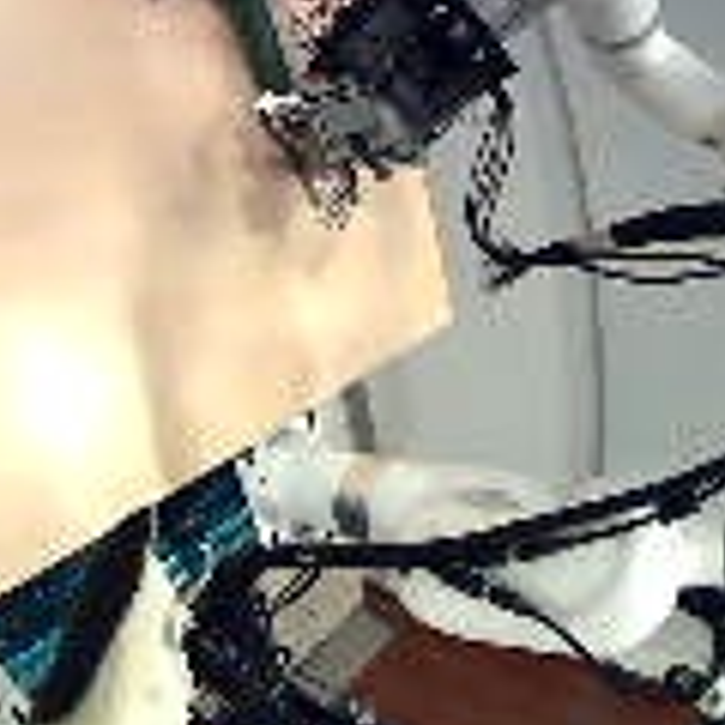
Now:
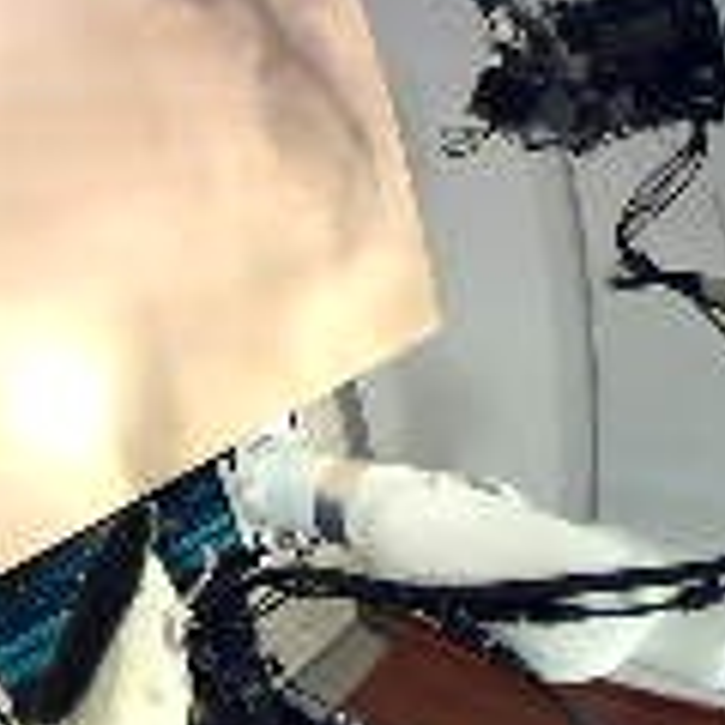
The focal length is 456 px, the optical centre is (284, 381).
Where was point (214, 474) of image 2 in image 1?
[232, 473]
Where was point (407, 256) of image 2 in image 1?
[417, 250]
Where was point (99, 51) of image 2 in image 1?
[101, 45]
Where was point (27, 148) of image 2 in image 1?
[29, 145]
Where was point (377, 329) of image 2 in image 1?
[385, 322]
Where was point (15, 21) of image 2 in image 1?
[13, 16]
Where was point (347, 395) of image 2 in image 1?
[353, 396]
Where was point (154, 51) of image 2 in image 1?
[156, 44]
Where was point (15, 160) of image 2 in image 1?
[17, 158]
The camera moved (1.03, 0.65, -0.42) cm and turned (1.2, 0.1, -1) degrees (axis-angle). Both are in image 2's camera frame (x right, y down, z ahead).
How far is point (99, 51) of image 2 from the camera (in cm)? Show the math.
In image 1: (101, 45)
Lens distortion: too large to triangulate
Estimated depth ~ 35.5 cm
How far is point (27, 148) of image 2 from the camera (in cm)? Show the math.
In image 1: (29, 145)
Lens distortion: too large to triangulate
Estimated depth ~ 32.6 cm
